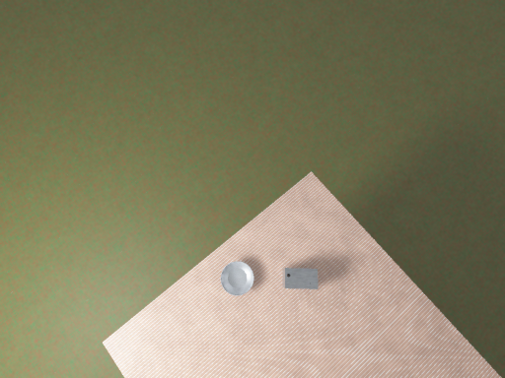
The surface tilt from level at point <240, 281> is 1 degree.
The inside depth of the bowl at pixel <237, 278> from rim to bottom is 25 millimetres.
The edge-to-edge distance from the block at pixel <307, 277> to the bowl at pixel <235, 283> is 94 millimetres.
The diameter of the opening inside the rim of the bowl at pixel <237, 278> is 103 millimetres.
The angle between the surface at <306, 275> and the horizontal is 0 degrees.
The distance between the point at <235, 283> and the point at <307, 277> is 233 millimetres.
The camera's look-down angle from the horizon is 75 degrees.
